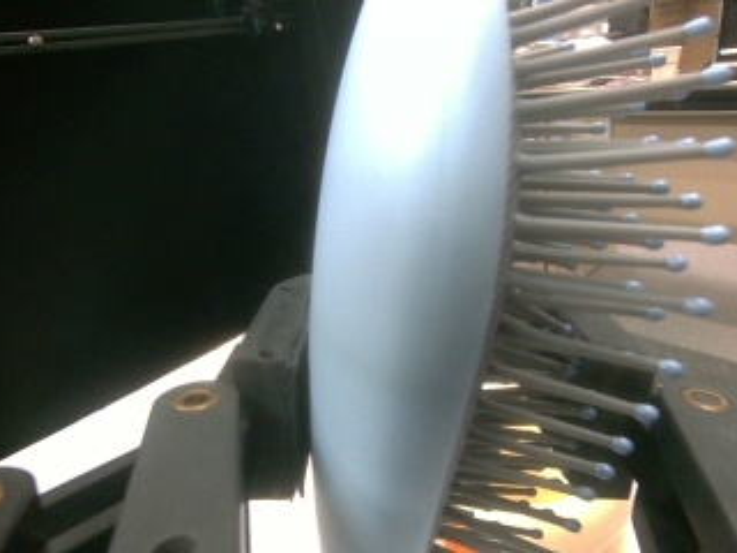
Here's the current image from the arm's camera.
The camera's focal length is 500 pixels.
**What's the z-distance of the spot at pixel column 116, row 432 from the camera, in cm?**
It's about 45.2 centimeters away.

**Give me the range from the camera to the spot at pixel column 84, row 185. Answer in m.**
1.121 meters from the camera.

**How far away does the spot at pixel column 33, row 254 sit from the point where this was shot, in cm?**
That's 107.4 centimeters.

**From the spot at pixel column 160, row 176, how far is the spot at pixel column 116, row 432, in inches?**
Around 36.1 inches, point to point.

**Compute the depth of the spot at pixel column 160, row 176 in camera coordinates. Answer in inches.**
Approximately 48.6 inches.

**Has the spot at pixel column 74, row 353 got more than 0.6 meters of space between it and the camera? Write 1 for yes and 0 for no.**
1

